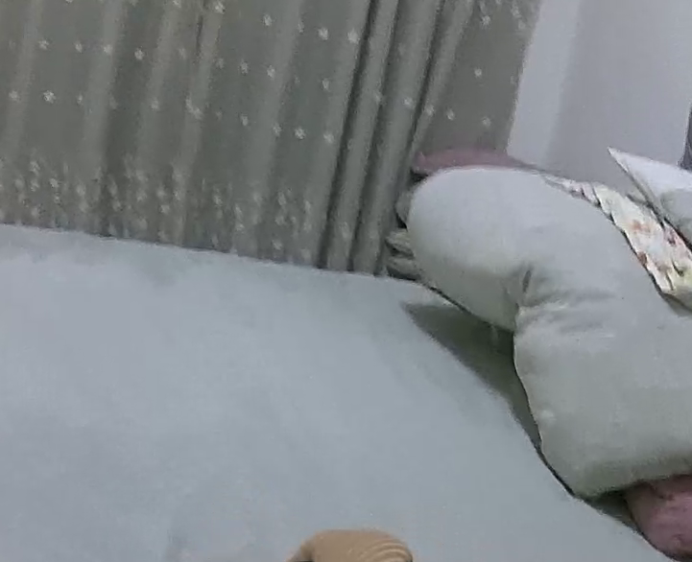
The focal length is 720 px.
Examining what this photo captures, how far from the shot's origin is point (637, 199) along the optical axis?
113.4cm

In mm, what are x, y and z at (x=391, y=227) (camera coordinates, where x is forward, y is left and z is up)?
(2673, -167, 201)

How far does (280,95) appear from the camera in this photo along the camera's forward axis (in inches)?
97.52

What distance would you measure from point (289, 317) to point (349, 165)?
4.698ft

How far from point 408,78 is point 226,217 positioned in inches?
32.57

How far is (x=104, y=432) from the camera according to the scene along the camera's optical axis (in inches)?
27.90

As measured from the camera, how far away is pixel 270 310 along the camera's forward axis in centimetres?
124.8

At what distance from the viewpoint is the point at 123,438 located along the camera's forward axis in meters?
0.70

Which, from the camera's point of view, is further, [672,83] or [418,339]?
[672,83]

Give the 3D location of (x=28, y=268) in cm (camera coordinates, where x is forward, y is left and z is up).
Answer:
(122.8, 58.2, 4.1)

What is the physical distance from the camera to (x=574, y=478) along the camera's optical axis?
2.583 feet

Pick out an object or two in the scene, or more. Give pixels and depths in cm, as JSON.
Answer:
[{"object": "grey bed", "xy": [189, 419], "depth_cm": 77.7}]

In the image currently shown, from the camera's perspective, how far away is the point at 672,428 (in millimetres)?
708

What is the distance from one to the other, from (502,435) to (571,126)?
6.546 feet

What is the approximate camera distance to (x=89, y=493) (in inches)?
23.18

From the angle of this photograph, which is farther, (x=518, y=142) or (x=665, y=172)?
(x=518, y=142)

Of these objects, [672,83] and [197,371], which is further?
[672,83]

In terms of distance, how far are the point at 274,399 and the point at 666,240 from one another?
1.972 ft
